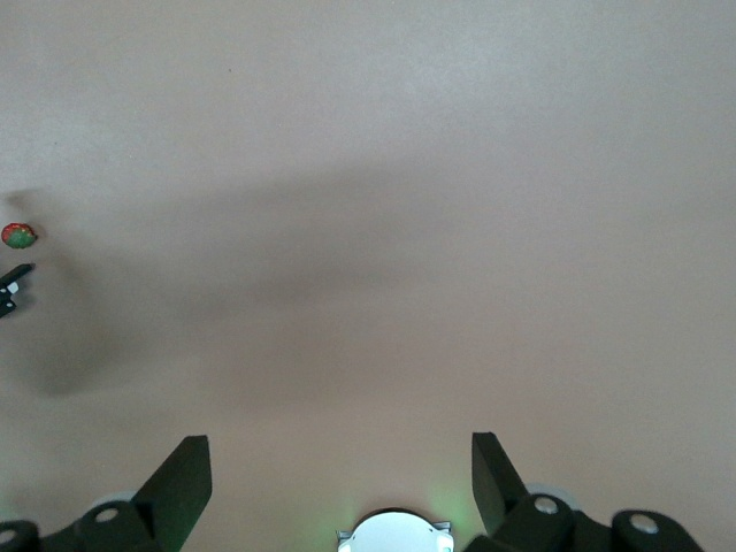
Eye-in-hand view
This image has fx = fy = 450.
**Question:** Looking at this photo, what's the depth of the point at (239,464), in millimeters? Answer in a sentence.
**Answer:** The depth of the point at (239,464) is 695mm.

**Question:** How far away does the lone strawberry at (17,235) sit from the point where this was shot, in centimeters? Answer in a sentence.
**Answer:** The lone strawberry at (17,235) lies at roughly 55.8cm from the camera.

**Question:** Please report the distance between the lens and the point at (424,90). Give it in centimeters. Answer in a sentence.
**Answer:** From the lens, the point at (424,90) is about 49.7cm away.

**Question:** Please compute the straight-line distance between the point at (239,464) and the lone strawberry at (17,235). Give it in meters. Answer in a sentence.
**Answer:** Between the point at (239,464) and the lone strawberry at (17,235), the distance is 0.444m.

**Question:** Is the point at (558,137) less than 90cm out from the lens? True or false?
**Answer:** True

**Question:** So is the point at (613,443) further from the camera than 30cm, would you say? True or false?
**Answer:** True

